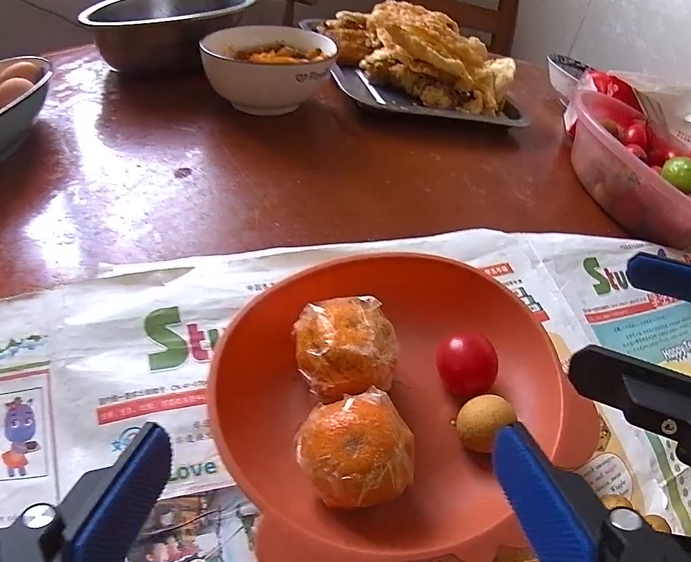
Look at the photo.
Quick one: depth of the spot at pixel (x=677, y=377)? [cm] Leave out the unit.
9.6
Quick one: depth of the spot at pixel (x=122, y=80)? [cm] Leave out the unit.
36.8
Quick one: depth of the spot at pixel (x=278, y=405)? [cm] Leave out the unit.
16.8
Quick one: depth of the spot at pixel (x=247, y=388)? [cm] Leave out the unit.
16.2
